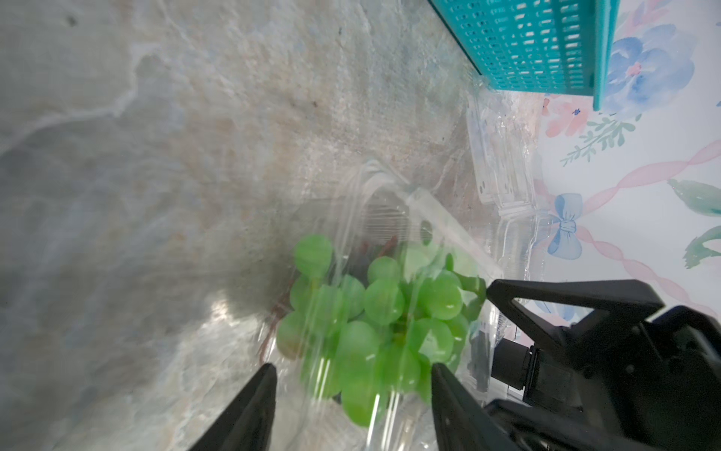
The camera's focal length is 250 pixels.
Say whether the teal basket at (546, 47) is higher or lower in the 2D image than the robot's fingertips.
Higher
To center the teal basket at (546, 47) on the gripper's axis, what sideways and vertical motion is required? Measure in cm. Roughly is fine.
Right 16 centimetres, then up 12 centimetres
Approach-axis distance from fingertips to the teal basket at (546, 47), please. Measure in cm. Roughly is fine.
~18 centimetres
